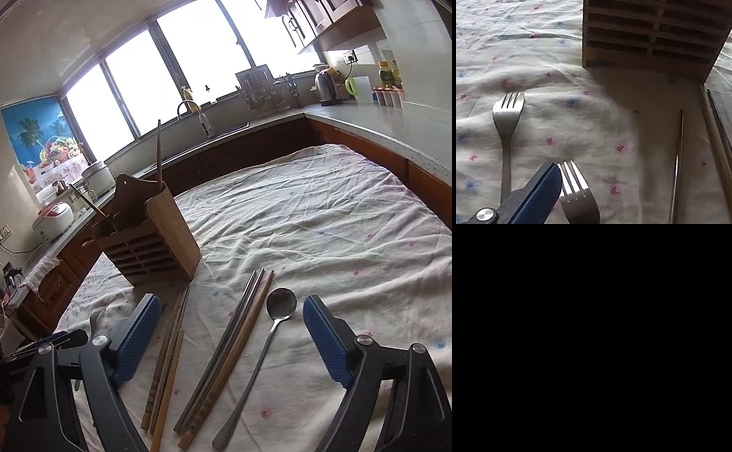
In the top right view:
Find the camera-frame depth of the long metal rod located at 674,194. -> 17.7 cm or so.
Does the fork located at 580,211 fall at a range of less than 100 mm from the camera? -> No
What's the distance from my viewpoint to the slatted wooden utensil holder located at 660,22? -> Estimated at 21.2 cm.
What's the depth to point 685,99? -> Roughly 24.2 cm from the viewpoint.
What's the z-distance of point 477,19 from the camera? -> Looks like 32.1 cm.
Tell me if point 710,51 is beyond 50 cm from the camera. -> No
